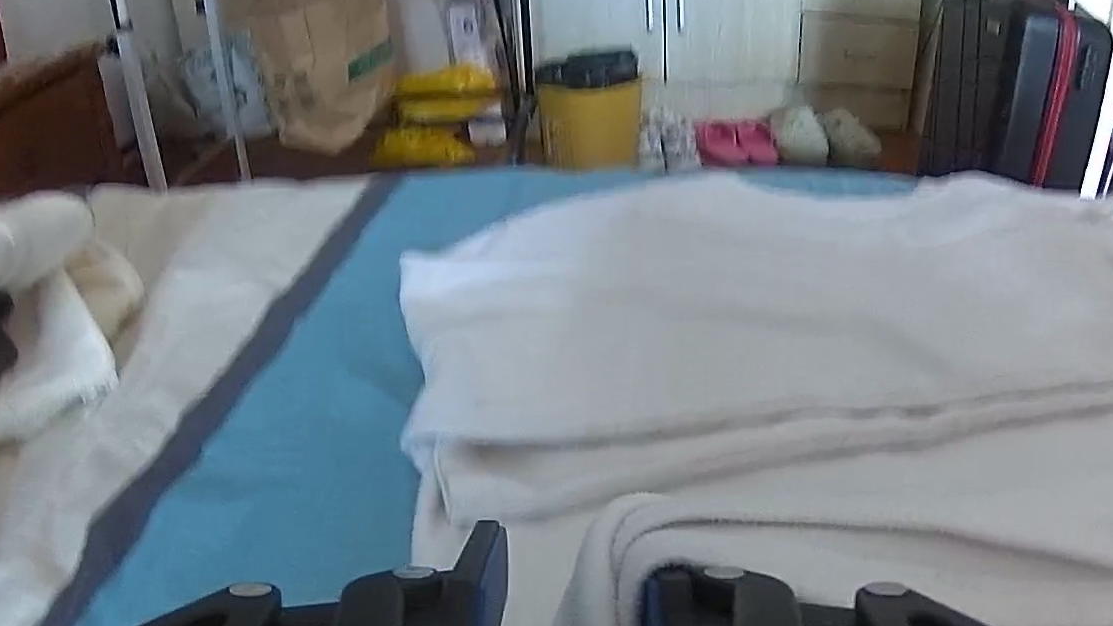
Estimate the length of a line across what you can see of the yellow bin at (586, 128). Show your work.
Actual size ≈ 21.2 cm
Edge pixels: (540, 125), (640, 122)
Size in the image = sqrt((640 - 540)^2 + (125 - 122)^2) = 100 px
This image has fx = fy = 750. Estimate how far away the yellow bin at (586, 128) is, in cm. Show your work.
Depth = focal length * actual size / size in the image = 750 * 21.2 / 100 = 159.0 cm
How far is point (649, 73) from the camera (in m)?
1.771
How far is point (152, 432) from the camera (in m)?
0.365
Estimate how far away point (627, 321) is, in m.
0.387
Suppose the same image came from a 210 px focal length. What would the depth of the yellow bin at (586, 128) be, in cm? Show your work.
Depth = focal length * actual size / size in the image = 210 * 21.2 / 100 = 44.5 cm
